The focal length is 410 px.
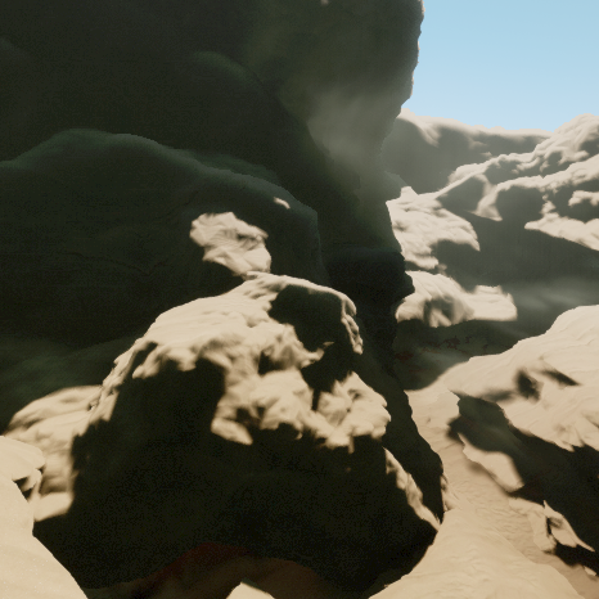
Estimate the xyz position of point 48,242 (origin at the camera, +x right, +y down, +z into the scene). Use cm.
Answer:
(-1060, -231, 1921)

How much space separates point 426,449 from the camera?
55.4 feet

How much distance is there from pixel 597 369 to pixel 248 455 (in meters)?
21.9

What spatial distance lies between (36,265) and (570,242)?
4416 centimetres

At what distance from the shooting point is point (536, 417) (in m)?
20.8

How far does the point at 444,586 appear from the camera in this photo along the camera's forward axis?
385 inches

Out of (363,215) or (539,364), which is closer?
(539,364)

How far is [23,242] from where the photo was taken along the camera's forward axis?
19.1 metres

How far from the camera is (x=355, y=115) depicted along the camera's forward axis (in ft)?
116

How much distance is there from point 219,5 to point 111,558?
36.6 meters

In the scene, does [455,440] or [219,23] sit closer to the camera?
[455,440]

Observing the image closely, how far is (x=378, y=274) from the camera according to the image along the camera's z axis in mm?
27372

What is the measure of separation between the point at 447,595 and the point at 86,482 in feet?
32.3

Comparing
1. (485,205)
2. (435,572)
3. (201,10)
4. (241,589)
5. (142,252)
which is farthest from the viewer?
(485,205)

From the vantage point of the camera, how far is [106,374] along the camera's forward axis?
14.9 metres

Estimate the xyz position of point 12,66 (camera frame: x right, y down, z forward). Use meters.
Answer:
(-14.11, -11.44, 23.42)

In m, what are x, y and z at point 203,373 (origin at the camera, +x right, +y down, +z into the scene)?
(-2.40, 1.94, 10.75)

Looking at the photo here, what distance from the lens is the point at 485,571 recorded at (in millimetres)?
10519

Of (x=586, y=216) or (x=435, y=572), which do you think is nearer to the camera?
(x=435, y=572)

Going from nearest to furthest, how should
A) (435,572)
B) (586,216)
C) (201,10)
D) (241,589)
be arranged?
(241,589), (435,572), (201,10), (586,216)

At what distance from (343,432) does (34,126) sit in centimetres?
2492

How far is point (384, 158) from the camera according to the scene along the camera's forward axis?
75800mm

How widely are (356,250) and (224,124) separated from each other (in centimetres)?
1285
